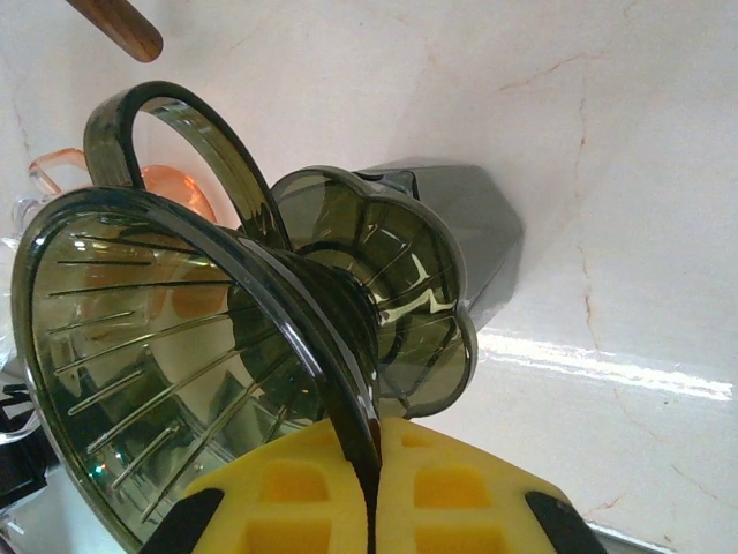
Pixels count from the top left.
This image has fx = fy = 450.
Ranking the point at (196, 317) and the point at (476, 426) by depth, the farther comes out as the point at (476, 426).
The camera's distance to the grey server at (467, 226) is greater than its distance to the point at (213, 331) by 0.095 meters.
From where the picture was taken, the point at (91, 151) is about 0.092 meters away.
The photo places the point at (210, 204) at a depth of 0.314 meters.
